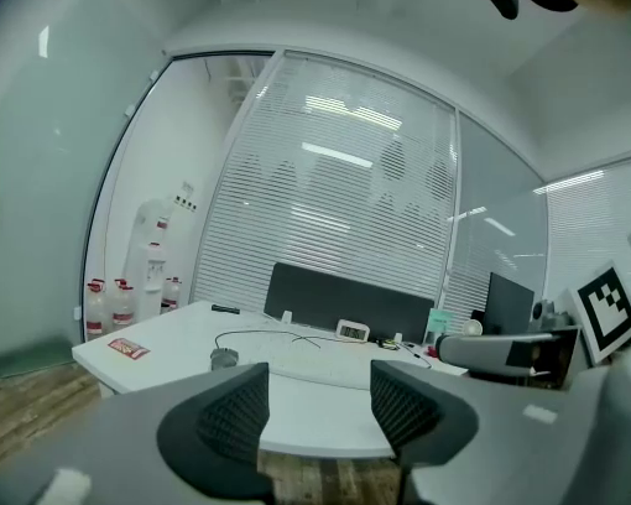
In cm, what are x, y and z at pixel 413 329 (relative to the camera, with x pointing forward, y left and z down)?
(79.6, -48.3, 37.5)

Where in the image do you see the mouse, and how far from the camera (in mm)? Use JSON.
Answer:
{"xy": [225, 357], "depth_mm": 341}

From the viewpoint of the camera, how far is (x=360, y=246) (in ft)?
2.875

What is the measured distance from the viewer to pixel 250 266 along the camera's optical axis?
823 mm

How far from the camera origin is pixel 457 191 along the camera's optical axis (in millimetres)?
924

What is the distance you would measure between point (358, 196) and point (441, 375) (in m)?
0.922

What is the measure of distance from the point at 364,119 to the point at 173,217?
7.556ft

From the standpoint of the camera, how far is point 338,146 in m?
0.927

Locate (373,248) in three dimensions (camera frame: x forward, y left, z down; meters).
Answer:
(0.881, -0.278, -0.024)

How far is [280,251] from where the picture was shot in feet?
2.761

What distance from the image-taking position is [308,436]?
0.705 feet

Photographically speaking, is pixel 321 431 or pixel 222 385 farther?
pixel 321 431

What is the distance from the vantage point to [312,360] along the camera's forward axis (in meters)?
0.464

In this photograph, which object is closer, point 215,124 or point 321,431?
point 321,431

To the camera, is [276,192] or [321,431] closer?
[321,431]

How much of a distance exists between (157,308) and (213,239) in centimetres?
159.4

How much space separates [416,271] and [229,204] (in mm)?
982

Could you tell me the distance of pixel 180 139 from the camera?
1784 mm
